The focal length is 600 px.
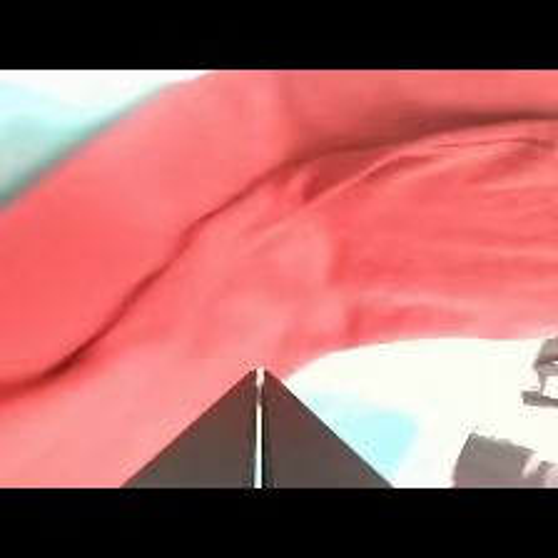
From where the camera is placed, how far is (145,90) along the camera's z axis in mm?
160
